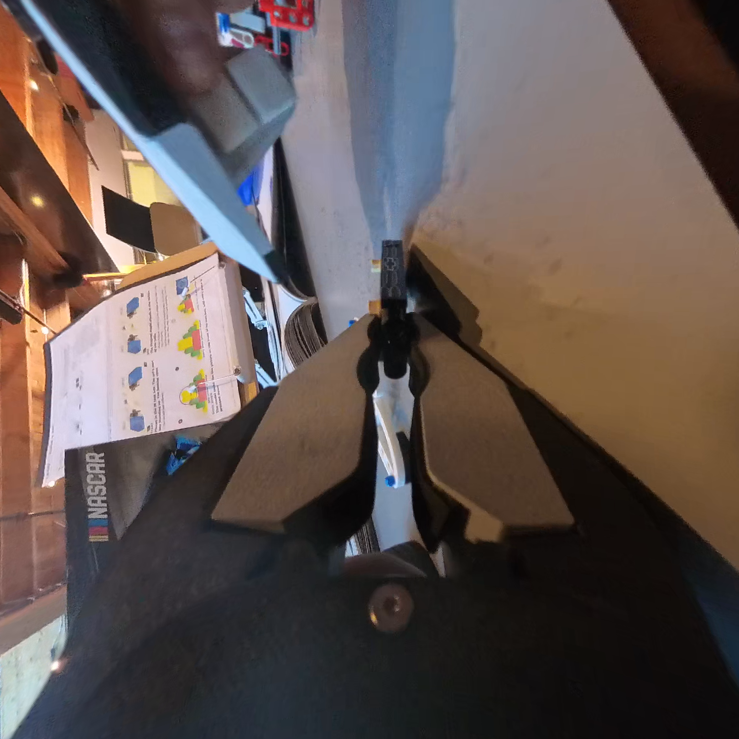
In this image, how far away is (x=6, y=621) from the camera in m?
3.583

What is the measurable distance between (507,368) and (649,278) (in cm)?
4.6

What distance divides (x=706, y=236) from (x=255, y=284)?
2.769 ft

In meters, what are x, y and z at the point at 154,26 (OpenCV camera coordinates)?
(-0.061, -0.099, 0.106)

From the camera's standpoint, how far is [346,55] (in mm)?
171

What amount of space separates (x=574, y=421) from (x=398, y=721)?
0.066m

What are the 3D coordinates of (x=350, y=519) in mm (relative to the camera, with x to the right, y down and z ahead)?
(-3, 29, 75)

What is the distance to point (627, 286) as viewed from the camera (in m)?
0.065

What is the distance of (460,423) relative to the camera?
0.274 ft

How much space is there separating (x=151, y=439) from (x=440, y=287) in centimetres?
45.0

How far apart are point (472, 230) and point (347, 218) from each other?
124 millimetres

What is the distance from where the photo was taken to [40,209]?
517.0 cm

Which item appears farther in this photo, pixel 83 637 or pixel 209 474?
pixel 209 474

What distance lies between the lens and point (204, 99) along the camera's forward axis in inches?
4.75

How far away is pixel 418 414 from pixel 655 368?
0.158 ft

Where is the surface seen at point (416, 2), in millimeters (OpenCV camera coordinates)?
(16, -119, 112)

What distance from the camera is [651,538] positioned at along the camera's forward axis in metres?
0.060

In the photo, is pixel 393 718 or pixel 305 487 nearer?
pixel 393 718

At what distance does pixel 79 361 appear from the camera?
0.711 meters

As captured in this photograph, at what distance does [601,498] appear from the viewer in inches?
2.61

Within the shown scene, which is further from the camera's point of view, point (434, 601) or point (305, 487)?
point (305, 487)
